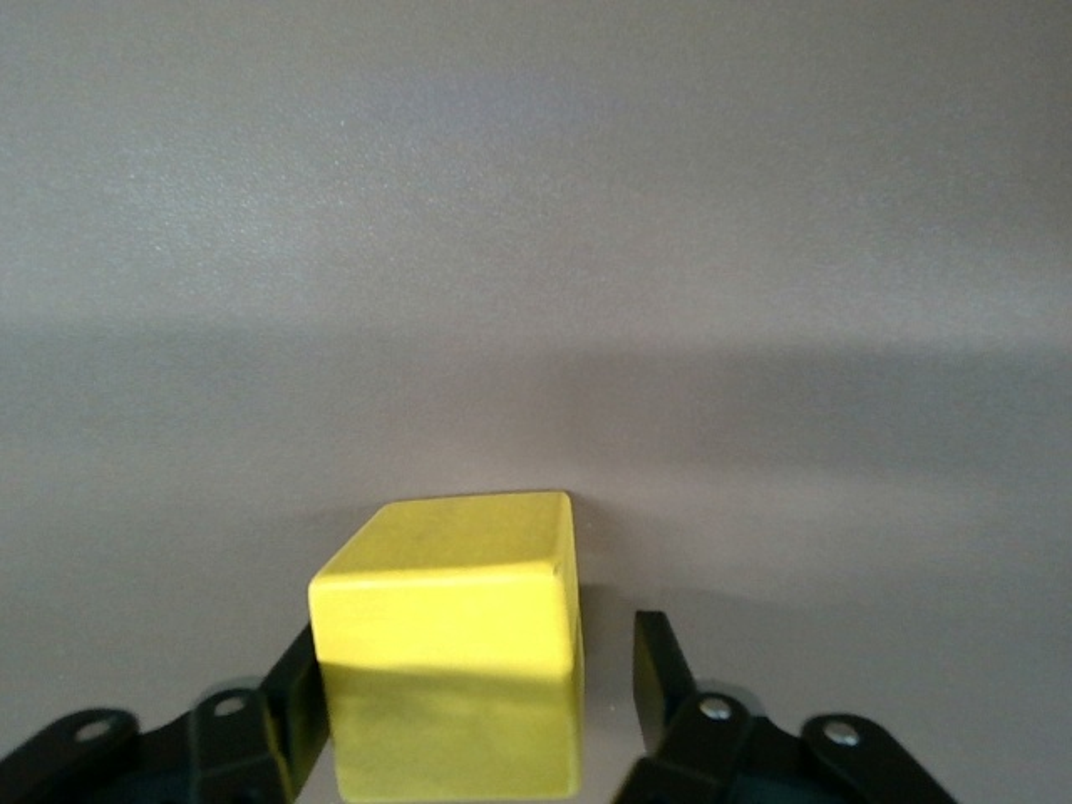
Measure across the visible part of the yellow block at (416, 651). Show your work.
Physical size ≈ 5.1 cm
Endpoints: (318, 658), (579, 642)
Apparent size = √((579 - 318)² + (658 - 642)²) = 261 px
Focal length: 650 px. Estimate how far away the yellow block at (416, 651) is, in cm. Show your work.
Distance from the camera = focal length · physical size / apparent size = 650 · 5.1 / 261 = 12.7 cm
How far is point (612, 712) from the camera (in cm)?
17.6
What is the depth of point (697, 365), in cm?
15.9
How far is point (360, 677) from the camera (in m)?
0.126
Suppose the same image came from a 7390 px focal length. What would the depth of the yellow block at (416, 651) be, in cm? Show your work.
Distance from the camera = focal length · physical size / apparent size = 7390 · 5.1 / 261 = 144.4 cm
